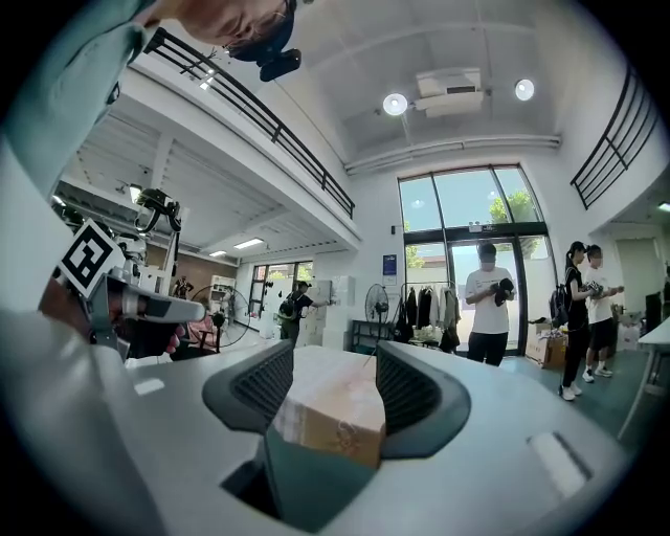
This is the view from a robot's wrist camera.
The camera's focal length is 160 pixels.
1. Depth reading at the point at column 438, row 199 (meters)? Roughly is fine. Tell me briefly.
Roughly 3.2 metres.
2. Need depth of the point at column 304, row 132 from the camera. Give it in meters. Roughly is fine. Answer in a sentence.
The depth is 2.7 metres.
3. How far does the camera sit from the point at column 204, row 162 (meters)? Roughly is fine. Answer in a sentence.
It's 1.5 metres away.
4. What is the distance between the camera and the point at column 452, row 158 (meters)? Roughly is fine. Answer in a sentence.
It's roughly 2.9 metres from the lens.
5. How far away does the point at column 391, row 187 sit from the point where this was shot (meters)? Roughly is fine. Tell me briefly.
3.7 metres, roughly.
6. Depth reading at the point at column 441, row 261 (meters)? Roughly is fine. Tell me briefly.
Roughly 3.0 metres from the viewpoint.
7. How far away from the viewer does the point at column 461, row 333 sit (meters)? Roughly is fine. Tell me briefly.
2.5 metres.
